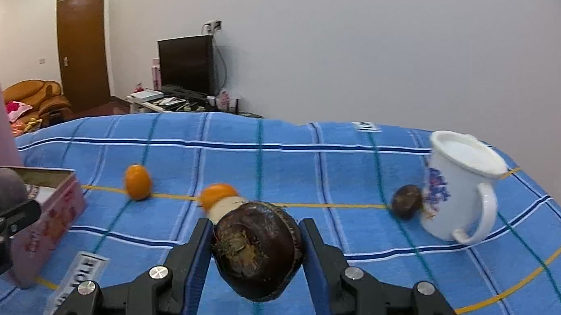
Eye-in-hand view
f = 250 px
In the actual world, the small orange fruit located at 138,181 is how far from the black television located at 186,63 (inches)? 70.5 in.
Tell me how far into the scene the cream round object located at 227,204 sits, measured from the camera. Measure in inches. 8.5 in.
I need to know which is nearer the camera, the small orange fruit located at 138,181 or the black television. The small orange fruit.
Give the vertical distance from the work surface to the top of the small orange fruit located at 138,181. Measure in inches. 1.4 in.
